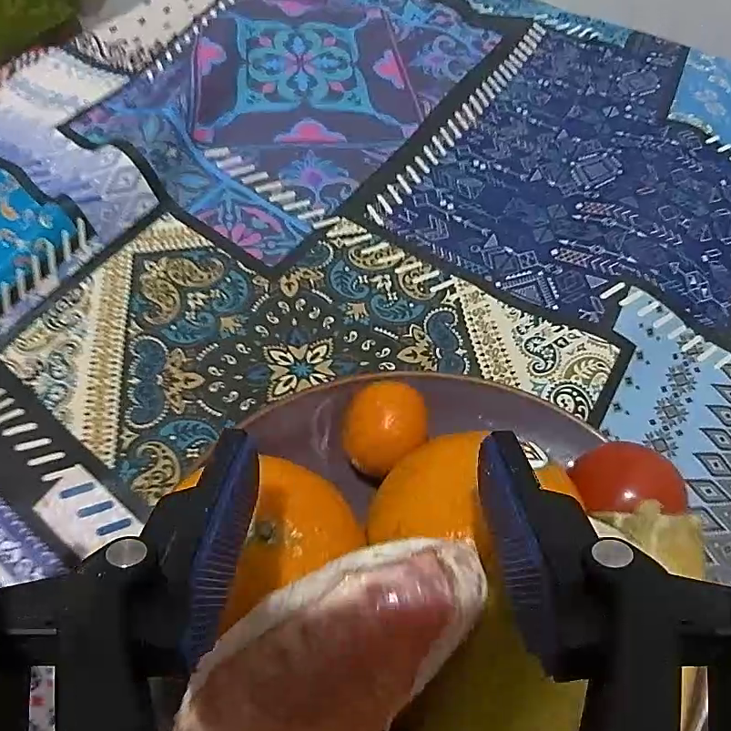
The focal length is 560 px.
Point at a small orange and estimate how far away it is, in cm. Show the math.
Pixel: (383, 422)
Opposite edges: (347, 454), (419, 392)
Span in pixels = √((419 − 347)² + (454 − 392)²) = 95 px
Real span ≈ 3.2 cm
Depth = focal length × real span ÷ span in pixels = 560 × 3.2 ÷ 95 = 18.9 cm
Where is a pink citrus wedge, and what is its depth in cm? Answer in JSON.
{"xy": [327, 664], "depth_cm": 9.9}
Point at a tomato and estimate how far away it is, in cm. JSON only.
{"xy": [627, 477], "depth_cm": 15.9}
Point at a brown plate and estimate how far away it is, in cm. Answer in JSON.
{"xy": [309, 415], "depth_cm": 20.3}
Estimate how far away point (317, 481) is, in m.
0.153
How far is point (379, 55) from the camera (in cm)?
36.4
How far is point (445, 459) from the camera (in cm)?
15.6
